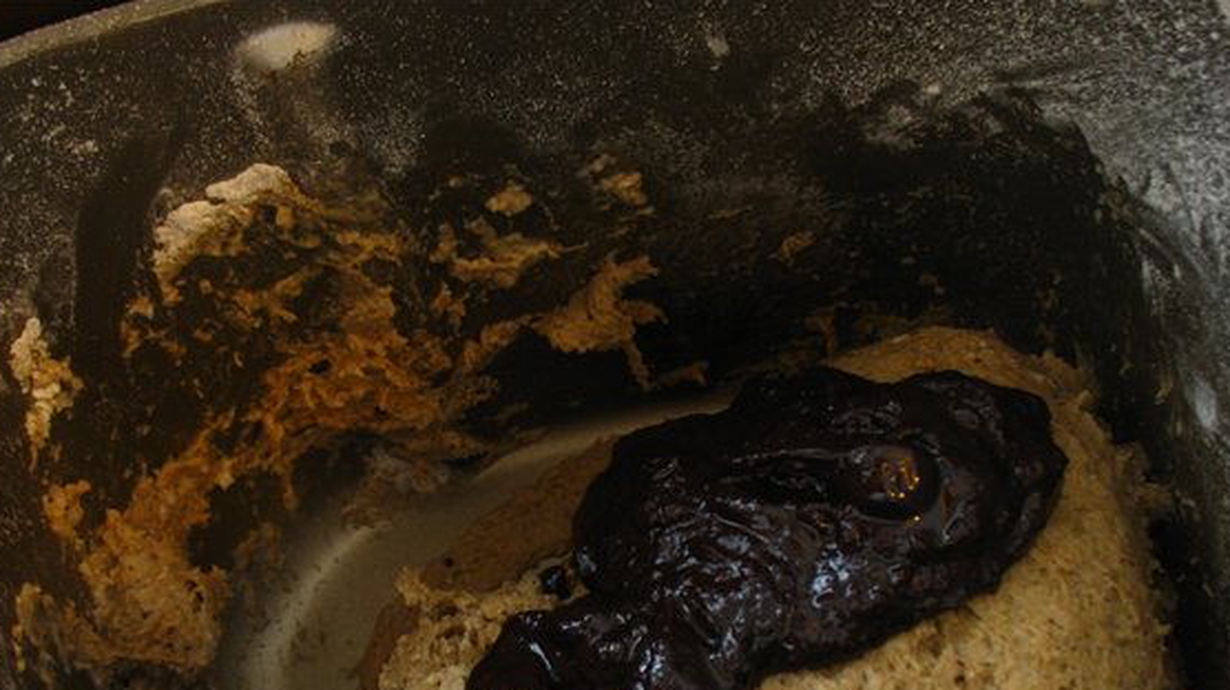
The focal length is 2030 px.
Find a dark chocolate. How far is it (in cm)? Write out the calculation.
Location: (777, 545)
Opposite edges: (467, 686), (1047, 416)
Size in the image = √((1047 - 467)² + (686 - 416)²) = 640 px
Physical size ≈ 10.4 cm
Depth = focal length × physical size / size in the image = 2030 × 10.4 / 640 = 33.0 cm
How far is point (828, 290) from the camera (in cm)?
37.6
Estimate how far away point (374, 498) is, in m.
0.392
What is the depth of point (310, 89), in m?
0.325
